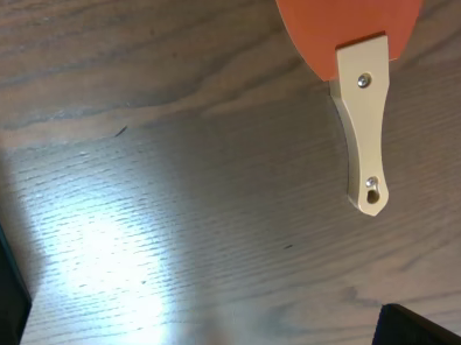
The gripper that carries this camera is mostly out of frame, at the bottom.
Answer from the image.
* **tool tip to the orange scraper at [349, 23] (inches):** 8.6
